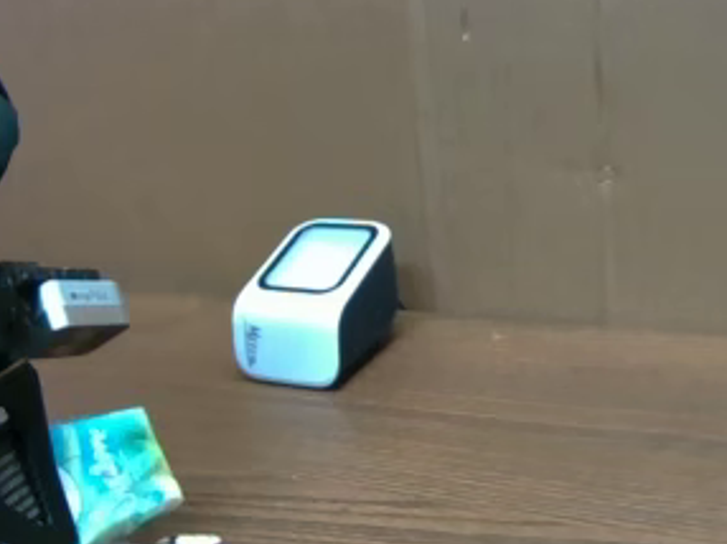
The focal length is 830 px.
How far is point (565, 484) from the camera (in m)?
0.460
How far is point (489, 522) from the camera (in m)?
0.432
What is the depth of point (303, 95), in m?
0.678
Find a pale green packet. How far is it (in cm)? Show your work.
Position in the image: (120, 484)
Edges: (103, 416), (127, 533)
Apparent size = √((127 - 103)² + (533 - 416)²) = 119 px
Physical size ≈ 5.2 cm
Depth = focal length · physical size / apparent size = 830 · 5.2 / 119 = 36.3 cm
